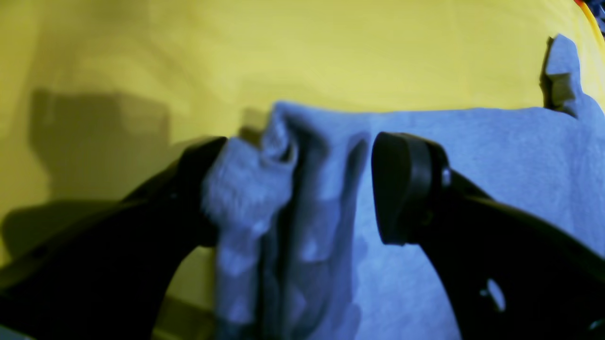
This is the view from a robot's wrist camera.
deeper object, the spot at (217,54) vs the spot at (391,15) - The spot at (391,15).
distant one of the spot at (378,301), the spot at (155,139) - The spot at (378,301).
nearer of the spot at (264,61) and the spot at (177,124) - The spot at (177,124).
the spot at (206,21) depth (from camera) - 13.2 cm.
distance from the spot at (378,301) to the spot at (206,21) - 17.6 cm.
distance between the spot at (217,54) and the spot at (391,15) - 13.7 cm.
